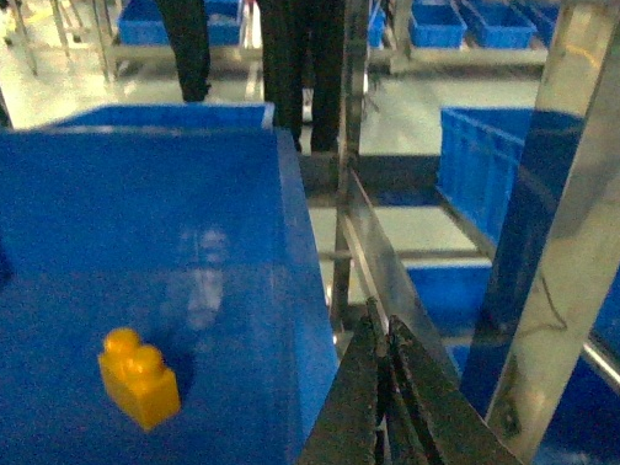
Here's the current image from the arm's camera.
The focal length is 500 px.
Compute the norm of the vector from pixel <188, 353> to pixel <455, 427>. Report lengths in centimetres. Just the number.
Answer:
41.6
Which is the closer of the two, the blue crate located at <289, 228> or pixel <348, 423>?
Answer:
pixel <348, 423>
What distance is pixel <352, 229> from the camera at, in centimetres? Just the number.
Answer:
84.3
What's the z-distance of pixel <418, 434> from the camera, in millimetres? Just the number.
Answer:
77
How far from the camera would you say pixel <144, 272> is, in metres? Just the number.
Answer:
0.574
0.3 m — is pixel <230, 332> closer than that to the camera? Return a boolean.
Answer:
False
